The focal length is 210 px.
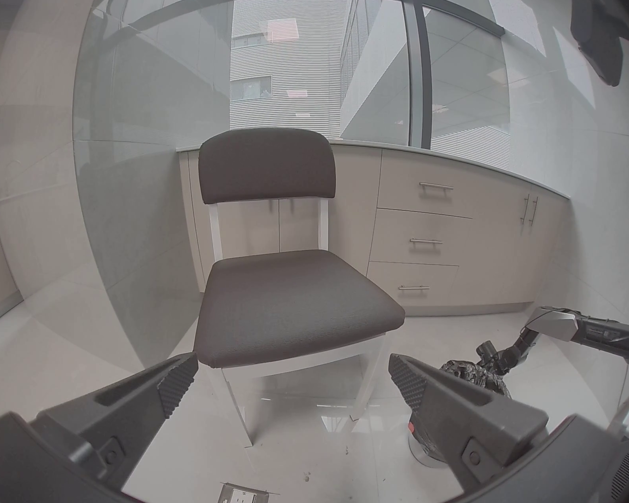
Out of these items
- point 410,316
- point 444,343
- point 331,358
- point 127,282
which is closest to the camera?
point 331,358

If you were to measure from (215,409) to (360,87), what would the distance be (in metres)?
1.801

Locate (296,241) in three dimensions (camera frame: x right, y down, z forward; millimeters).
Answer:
(-72, -39, 828)

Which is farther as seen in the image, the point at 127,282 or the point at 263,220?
the point at 263,220

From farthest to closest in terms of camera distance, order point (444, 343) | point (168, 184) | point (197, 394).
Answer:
point (444, 343)
point (168, 184)
point (197, 394)

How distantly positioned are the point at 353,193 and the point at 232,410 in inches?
29.80

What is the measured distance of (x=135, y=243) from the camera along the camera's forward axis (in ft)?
1.615

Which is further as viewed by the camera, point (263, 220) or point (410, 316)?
point (410, 316)

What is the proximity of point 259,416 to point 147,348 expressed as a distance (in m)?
0.450

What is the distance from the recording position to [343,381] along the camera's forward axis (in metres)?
0.671

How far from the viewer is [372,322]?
32.8cm

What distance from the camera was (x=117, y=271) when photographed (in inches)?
16.47

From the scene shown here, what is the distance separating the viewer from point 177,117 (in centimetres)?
61.4

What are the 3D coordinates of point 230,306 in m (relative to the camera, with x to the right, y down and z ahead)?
(-0.150, 0.099, 0.338)

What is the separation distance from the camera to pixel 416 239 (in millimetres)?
818

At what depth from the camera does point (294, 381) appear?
0.654 meters

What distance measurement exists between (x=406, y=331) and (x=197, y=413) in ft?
3.089

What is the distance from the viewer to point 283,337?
0.283m

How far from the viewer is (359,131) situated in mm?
1208

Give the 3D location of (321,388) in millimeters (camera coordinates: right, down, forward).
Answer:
(36, 481, 640)

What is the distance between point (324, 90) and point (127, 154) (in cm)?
129.5

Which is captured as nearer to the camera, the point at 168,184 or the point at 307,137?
the point at 307,137

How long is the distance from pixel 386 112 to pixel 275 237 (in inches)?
43.39
